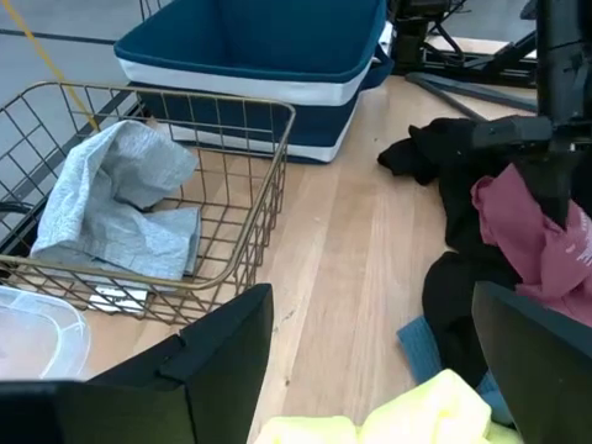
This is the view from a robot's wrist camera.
How far is the surface at [286, 222] from where the picture was taken?
A. 0.244 m B. 0.448 m C. 0.132 m D. 0.825 m
Answer: B.
how far away is the surface at [14, 223] from the camera in this shot
A. 0.437 m B. 0.646 m
Answer: A.
How far into the scene is the surface at [590, 49], counting from the camera?
A. 0.137 m B. 0.290 m C. 0.617 m
Answer: B.
i need the depth for the surface at [233, 366]
A. 0.041 m B. 0.022 m C. 0.146 m D. 0.078 m
Answer: D.
